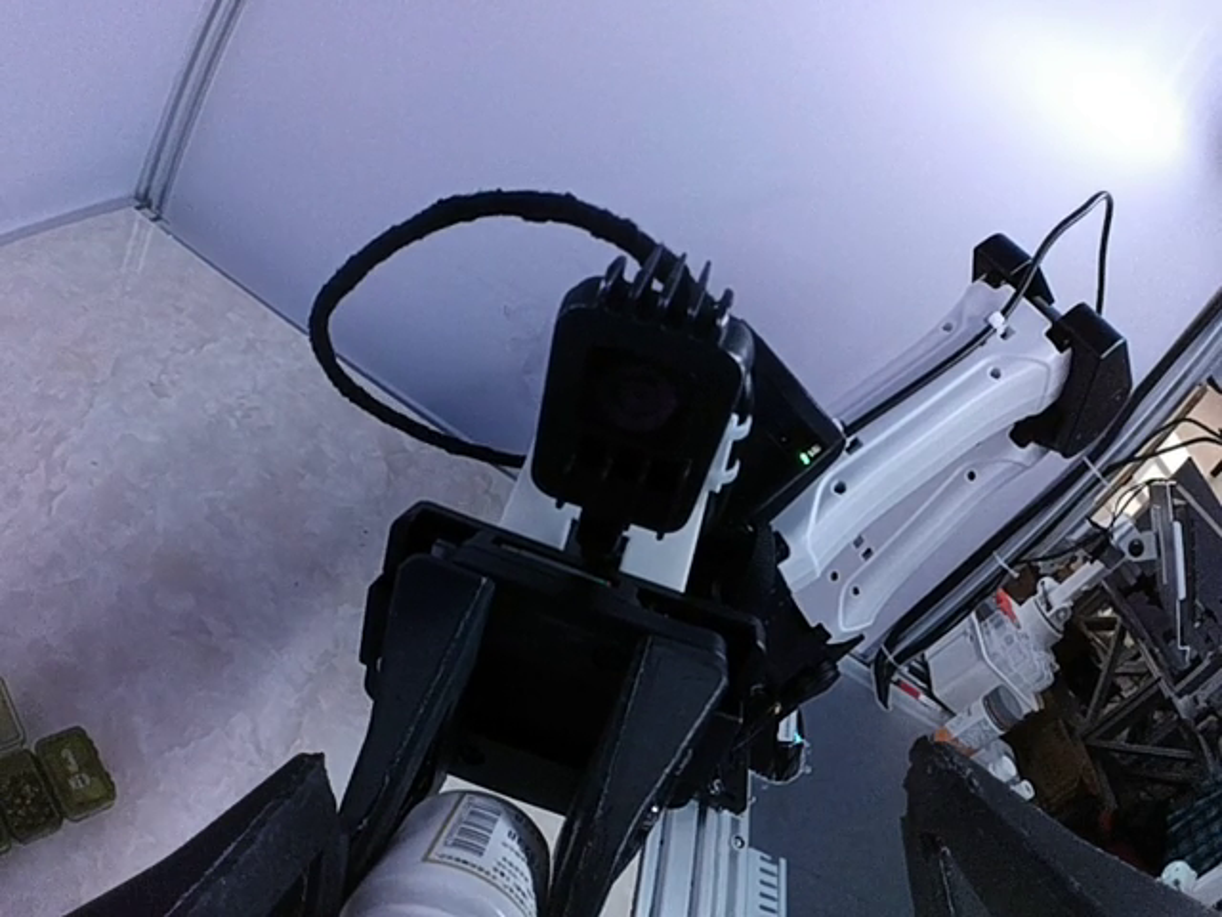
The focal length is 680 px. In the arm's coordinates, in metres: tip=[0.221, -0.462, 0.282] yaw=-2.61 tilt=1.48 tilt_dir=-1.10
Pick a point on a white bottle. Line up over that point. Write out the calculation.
White bottle: at (468, 854)
Going straight down, the gripper lands at: (545, 847)
Error right in the picture ≈ -0.014 m
Error up in the picture ≈ -0.006 m
Picture right, in the arm's axes = (cos(yaw), sin(yaw)) = (cos(-2.61), sin(-2.61)) = (-0.862, -0.507)
Picture up, in the arm's axes = (-sin(yaw), cos(yaw)) = (0.507, -0.862)
Move = error right * picture right + error up * picture up = -0.014 * (-0.862, -0.507) + (-0.006) * (0.507, -0.862) = (0.009, 0.012) m
New position = tip + move = (0.221, -0.462) + (0.009, 0.012) = (0.230, -0.450) m
Length of the move = sqrt(0.009^2 + 0.012^2) = 0.015 m
Already lined up (within 0.02 m)? 0.015 < 0.02, so yes
